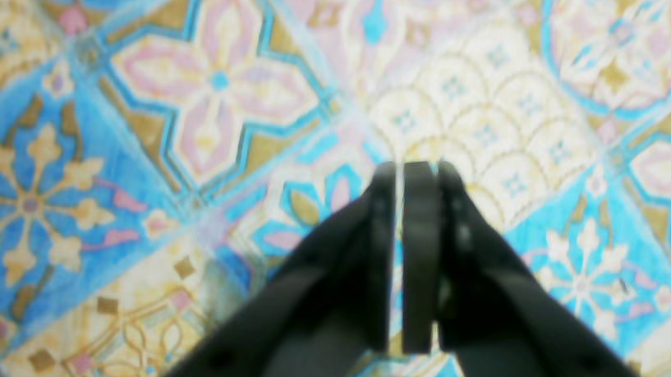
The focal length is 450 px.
Range to the spot at pixel (x=309, y=134)? Use a full sentence.
Answer: The camera is separated from the spot at pixel (x=309, y=134) by 21.0 centimetres.
What's the camera depth reading for the spot at pixel (x=668, y=266)? Use a full sentence.
Answer: The distance from the camera to the spot at pixel (x=668, y=266) is 20.0 centimetres.
The spot at pixel (x=408, y=134) closer than 30 centimetres to the lens? Reply YES or NO.
Answer: YES
Compute the depth of the spot at pixel (x=181, y=302) in camera coordinates. Use a full sentence.
Answer: From the look of it, the spot at pixel (x=181, y=302) is 20.5 centimetres from the camera.
Determine whether the spot at pixel (x=119, y=242) is located at a distance greater than 39 centimetres from the camera. Reply YES or NO.
Answer: NO
